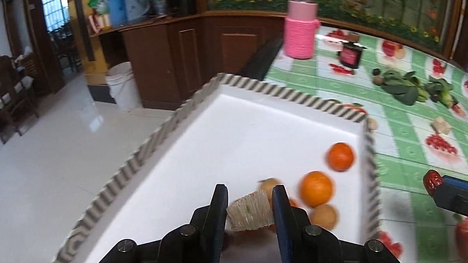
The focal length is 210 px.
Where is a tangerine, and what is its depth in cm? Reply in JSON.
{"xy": [316, 187], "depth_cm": 17.2}
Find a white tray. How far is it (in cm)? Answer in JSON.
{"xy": [243, 131], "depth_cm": 25.9}
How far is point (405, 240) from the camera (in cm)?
15.5
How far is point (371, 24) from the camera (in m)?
1.02
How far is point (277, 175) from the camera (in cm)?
21.4
